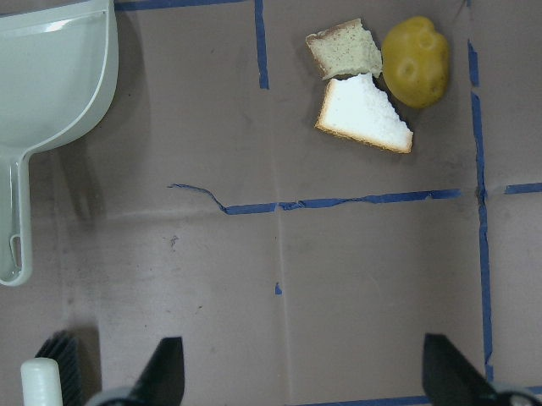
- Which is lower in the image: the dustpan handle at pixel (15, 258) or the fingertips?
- The fingertips.
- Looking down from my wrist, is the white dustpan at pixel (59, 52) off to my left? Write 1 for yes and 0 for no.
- 1
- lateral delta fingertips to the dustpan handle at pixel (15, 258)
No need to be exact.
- Left 26 centimeters.
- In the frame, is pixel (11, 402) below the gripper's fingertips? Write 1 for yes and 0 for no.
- 1.
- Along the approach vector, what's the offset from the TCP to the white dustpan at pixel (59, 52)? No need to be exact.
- 30 centimeters.
